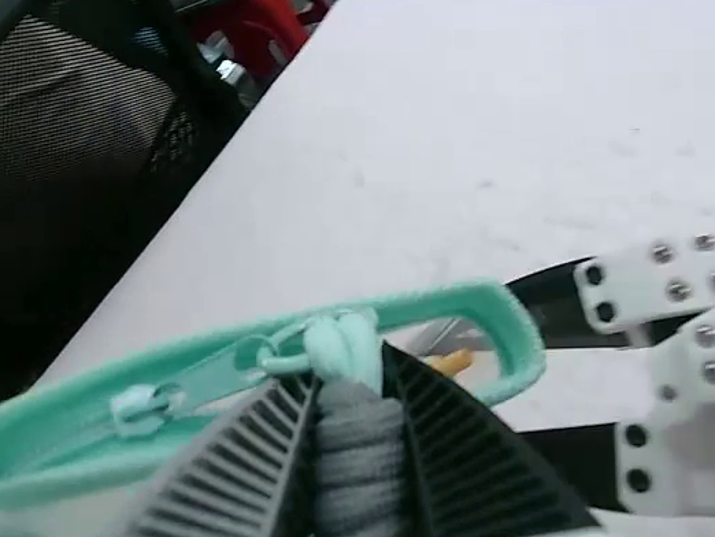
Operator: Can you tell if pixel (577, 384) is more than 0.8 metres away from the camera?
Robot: no
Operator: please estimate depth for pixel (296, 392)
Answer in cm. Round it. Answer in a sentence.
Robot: Pixel (296, 392) appears at a camera distance of 11 centimetres.
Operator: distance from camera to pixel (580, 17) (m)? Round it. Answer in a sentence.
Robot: From the lens, pixel (580, 17) is about 0.47 metres away.
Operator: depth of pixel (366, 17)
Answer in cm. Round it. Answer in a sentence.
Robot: From the viewpoint of this photo, pixel (366, 17) is 58 centimetres away.
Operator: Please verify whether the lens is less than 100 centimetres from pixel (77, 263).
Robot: yes
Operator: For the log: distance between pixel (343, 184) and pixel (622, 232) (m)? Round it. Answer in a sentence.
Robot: The distance of pixel (343, 184) from pixel (622, 232) is about 0.21 metres.
